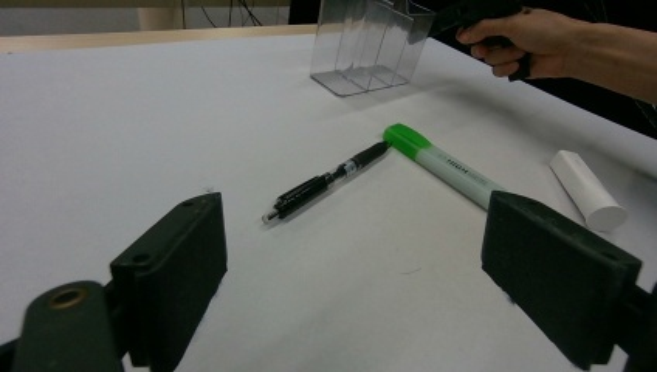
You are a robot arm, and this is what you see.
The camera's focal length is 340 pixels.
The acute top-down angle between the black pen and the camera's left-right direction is 48°.
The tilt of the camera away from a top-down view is 50°.
